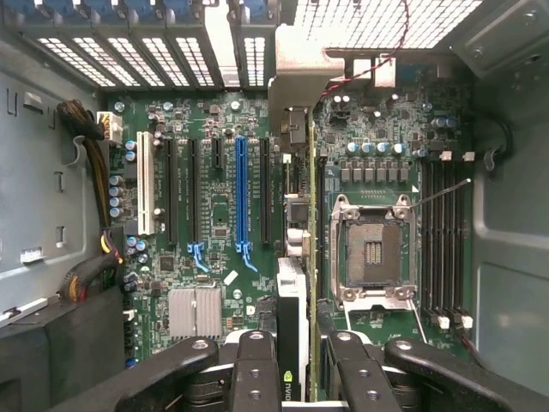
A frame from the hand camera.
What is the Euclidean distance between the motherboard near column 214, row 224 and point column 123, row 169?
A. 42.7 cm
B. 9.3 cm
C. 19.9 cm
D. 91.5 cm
B. 9.3 cm
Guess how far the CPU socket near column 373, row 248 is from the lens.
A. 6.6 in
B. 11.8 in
B. 11.8 in
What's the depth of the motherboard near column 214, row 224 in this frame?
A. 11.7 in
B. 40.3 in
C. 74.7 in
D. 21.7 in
A. 11.7 in
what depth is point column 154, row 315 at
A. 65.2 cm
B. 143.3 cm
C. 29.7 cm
C. 29.7 cm
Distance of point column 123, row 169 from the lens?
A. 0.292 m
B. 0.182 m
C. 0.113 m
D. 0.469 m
A. 0.292 m
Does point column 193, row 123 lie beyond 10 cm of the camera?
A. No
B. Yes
B. Yes
